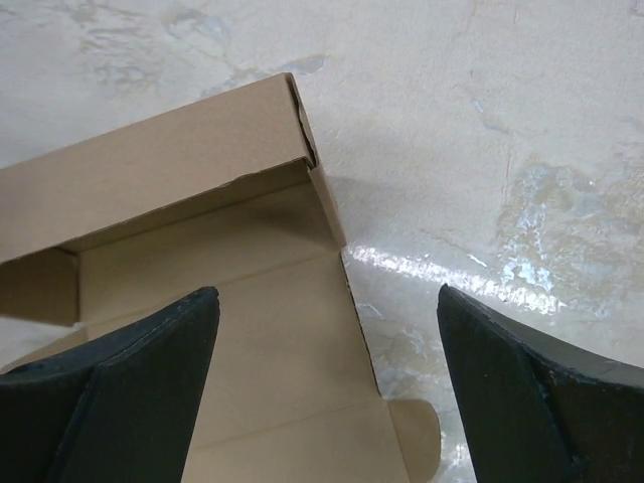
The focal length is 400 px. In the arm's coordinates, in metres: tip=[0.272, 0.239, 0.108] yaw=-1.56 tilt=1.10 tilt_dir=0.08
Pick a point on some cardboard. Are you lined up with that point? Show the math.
Cardboard: pixel (224, 220)
Spot straight below the gripper: (347, 310)
Error right in the image ≈ -0.079 m
Error up in the image ≈ 0.058 m
Image right, in the arm's axes = (cos(yaw), sin(yaw)) = (cos(-1.56), sin(-1.56)) = (0.011, -1.000)
Image up, in the arm's axes = (-sin(yaw), cos(yaw)) = (1.000, 0.011)
Move = error right · image right + error up · image up = -0.079 · (0.011, -1.000) + 0.058 · (1.000, 0.011) = (0.057, 0.080) m
Goal = tip + move = (0.272, 0.239) + (0.057, 0.080) = (0.329, 0.319) m
Length of the move = √(0.057² + 0.080²) = 0.098 m
Lined up (within 0.02 m)? 0.098 ≥ 0.02, so no
